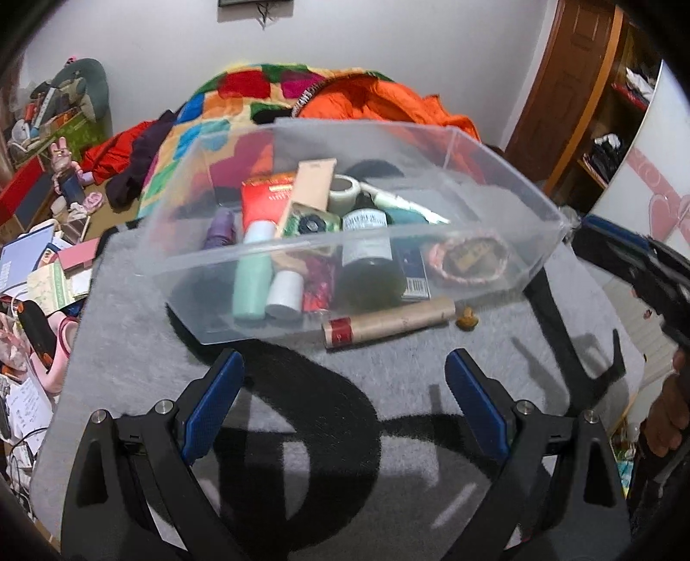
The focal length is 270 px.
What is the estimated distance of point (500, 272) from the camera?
6.27 inches

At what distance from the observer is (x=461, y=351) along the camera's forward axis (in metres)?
0.106

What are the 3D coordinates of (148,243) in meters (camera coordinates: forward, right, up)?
(0.092, -0.087, 0.015)

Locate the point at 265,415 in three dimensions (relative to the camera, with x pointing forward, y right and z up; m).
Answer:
(0.117, -0.041, -0.069)

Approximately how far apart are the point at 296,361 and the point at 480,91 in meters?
2.289

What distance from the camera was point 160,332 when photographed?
0.453 feet

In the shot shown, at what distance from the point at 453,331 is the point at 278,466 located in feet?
0.430

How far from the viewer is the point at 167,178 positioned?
0.393 metres

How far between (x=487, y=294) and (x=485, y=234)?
3.22 inches

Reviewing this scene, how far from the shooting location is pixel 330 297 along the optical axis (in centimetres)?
13.1

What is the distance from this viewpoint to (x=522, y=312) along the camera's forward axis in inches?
6.96

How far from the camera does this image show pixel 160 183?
391 mm

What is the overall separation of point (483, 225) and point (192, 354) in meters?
0.176

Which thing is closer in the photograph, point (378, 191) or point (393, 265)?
point (393, 265)

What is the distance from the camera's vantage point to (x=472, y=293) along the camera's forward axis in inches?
6.80

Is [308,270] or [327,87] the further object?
[327,87]

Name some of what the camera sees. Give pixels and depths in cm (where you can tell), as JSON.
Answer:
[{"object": "clear plastic bin", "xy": [496, 164]}, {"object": "red band", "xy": [340, 332]}, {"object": "pink braided rope ring", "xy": [464, 263]}, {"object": "grey blanket", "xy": [388, 380], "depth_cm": 13.7}]

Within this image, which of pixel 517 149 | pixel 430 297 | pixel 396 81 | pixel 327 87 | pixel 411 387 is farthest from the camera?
pixel 517 149
